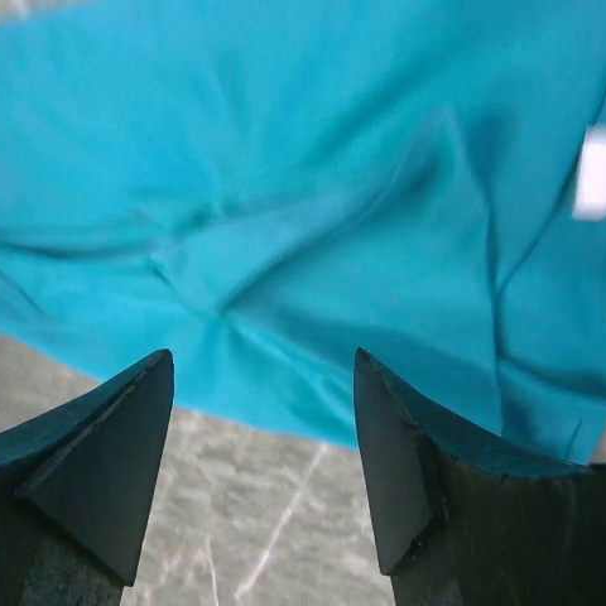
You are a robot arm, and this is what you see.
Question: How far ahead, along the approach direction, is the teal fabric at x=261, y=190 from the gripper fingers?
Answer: Roughly 10.2 cm ahead of the tips.

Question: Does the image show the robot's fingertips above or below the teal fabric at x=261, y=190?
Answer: The robot's fingertips appear below the teal fabric at x=261, y=190 in the image.

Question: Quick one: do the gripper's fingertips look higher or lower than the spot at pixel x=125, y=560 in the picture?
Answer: The gripper's fingertips are higher in the picture.

